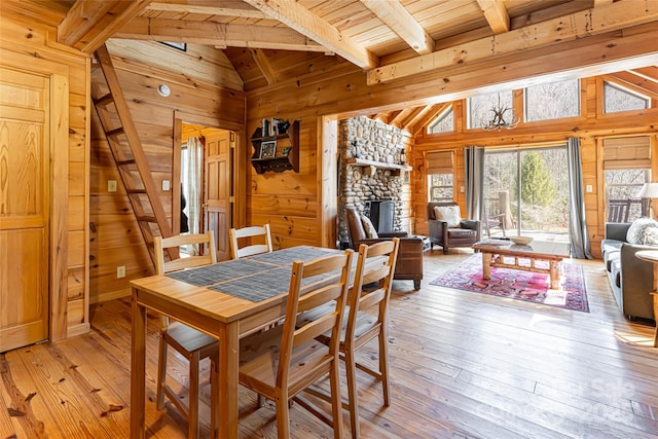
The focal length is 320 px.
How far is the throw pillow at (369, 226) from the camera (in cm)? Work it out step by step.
Edges: (363, 214), (373, 239)
True span: about 35.2 cm
Apparent span = sqrt((373 - 363)^2 + (239 - 214)^2) = 27 px
Distance from the camera = focal length * true span / apparent span = 320 * 35.2 / 27 = 417.2 cm
